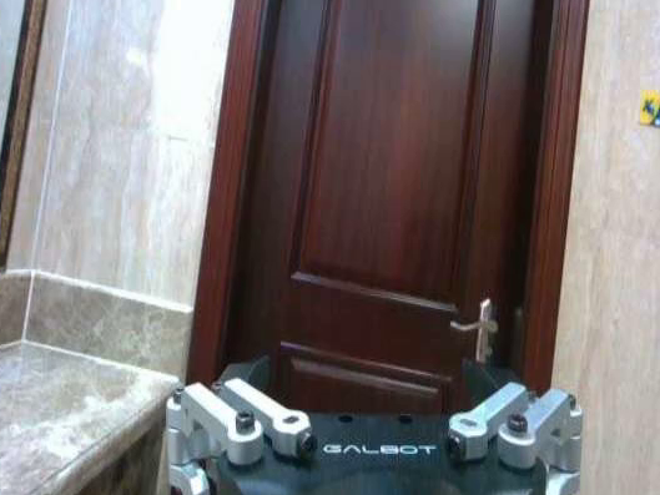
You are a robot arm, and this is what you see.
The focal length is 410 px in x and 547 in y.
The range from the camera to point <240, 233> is 95.4 centimetres.
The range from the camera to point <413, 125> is 103.8 centimetres.
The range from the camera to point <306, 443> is 12.8 centimetres.
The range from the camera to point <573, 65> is 91.4 centimetres.
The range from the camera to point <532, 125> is 98.7 centimetres.
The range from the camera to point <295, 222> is 103.2 centimetres.
